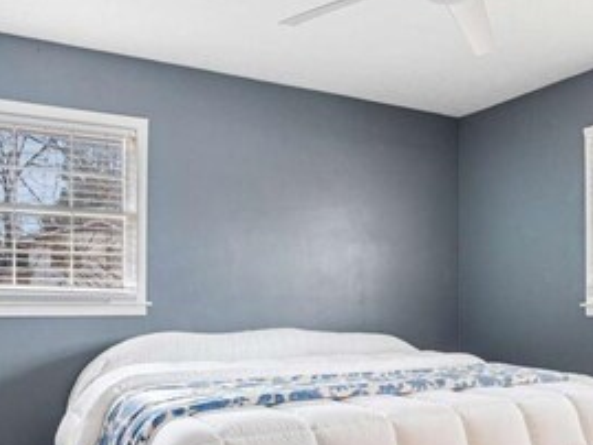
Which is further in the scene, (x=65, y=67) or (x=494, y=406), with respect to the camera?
(x=65, y=67)

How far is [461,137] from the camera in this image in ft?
16.6

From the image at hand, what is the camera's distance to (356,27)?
140 inches

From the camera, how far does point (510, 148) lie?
15.0ft

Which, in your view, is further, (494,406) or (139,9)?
(139,9)

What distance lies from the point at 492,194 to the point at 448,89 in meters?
0.80

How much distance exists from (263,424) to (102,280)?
2.20 m

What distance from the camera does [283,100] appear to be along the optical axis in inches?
177

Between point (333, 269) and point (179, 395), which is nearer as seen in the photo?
point (179, 395)

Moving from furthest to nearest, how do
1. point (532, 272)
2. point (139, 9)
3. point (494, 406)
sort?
1. point (532, 272)
2. point (139, 9)
3. point (494, 406)

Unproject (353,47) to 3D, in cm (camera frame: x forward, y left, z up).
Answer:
(381, -33, 93)

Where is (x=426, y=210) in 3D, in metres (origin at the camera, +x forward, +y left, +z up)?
(4.91, -0.97, 0.08)

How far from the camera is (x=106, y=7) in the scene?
3.46 m

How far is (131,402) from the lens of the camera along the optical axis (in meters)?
2.54

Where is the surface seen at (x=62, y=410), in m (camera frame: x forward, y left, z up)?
(3.67, 1.23, -1.02)

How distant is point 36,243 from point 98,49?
1.11 meters

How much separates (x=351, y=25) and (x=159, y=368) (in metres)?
1.94

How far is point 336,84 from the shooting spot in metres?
4.46

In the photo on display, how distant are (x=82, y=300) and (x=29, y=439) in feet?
2.53

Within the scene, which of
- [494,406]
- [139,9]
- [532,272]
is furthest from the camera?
[532,272]

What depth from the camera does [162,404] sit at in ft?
7.46

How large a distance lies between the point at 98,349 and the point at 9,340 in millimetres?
425

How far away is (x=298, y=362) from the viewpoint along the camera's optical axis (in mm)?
3616
